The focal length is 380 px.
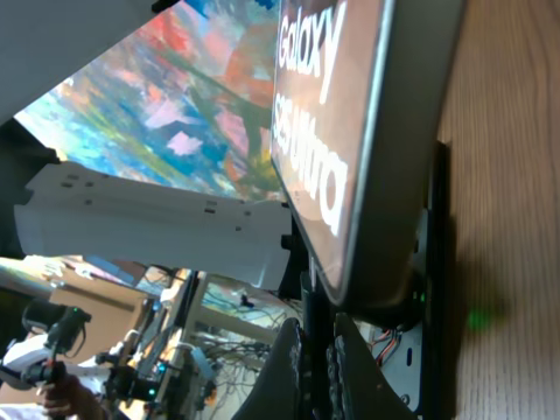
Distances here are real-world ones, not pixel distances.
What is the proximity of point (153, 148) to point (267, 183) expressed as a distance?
16.62 inches

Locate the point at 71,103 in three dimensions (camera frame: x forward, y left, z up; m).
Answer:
(1.273, 0.675, 0.348)

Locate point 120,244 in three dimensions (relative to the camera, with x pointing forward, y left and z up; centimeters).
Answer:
(28.5, 11.6, -2.5)

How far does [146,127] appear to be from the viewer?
1.276m

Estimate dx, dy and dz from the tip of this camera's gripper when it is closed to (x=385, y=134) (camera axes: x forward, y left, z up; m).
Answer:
(-0.055, -0.005, 0.042)

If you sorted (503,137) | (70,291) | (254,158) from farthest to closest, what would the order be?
(70,291)
(254,158)
(503,137)

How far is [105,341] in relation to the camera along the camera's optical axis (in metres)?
3.614

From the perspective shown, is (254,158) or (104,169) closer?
(254,158)

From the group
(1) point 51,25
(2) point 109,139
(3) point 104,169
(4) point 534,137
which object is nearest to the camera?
(1) point 51,25

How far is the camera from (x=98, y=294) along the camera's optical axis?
372.3 cm

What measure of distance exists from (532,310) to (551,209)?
0.086 m

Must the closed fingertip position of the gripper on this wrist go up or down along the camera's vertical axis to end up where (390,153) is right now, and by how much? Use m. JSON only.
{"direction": "up", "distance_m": 0.040}

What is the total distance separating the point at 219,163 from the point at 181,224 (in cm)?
108.7

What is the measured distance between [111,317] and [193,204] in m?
3.868

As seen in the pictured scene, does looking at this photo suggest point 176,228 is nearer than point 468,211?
Yes

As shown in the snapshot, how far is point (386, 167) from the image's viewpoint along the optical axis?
0.041 metres

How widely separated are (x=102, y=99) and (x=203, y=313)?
879mm

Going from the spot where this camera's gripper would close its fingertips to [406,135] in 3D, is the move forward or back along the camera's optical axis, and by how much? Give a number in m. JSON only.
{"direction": "back", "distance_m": 0.055}

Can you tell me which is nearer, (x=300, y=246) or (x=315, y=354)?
(x=315, y=354)

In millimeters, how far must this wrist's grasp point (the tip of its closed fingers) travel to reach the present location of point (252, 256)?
199

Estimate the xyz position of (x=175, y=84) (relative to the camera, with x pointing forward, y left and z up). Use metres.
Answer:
(1.070, 0.288, 0.349)

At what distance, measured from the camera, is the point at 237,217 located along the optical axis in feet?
0.986

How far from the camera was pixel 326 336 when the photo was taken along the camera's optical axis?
0.279 ft

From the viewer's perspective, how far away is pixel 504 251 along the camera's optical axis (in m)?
0.321

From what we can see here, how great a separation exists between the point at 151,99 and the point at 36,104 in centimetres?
47.4

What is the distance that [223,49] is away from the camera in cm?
92.3

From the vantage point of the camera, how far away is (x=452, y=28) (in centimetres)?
3.6
